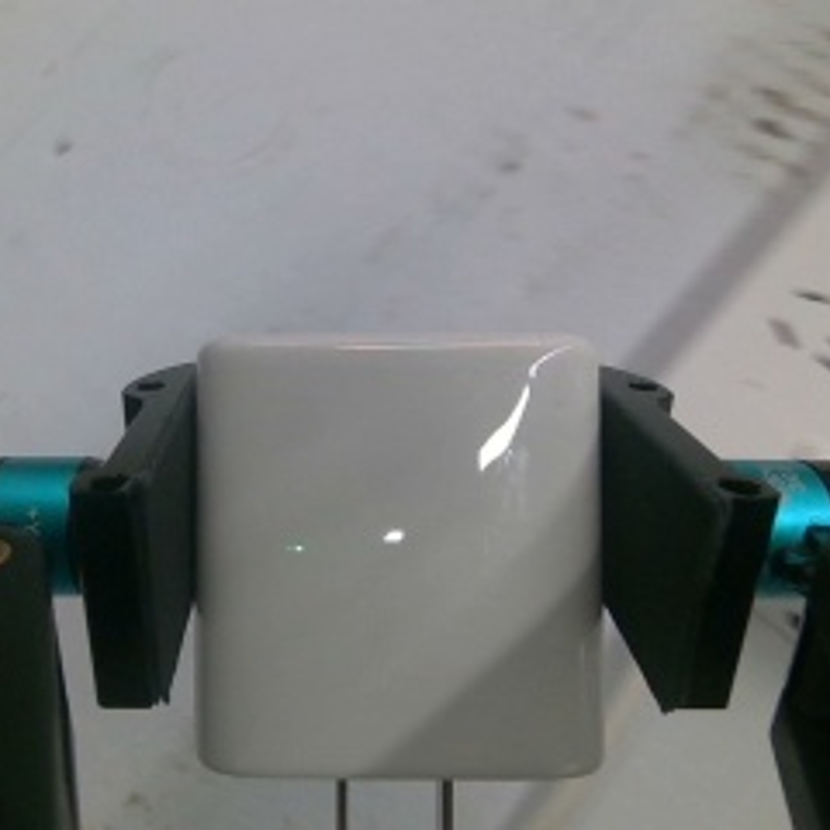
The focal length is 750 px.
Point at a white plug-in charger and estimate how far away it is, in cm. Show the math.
Pixel: (399, 575)
Edges: (202, 556), (596, 556)
Size in the image = 596 - 202 = 394 px
Physical size ≈ 4.7 cm
Distance = focal length * physical size / size in the image = 750 * 4.7 / 394 = 8.9 cm
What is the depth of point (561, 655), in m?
0.087
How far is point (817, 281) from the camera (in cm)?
19.9
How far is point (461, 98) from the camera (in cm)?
25.1
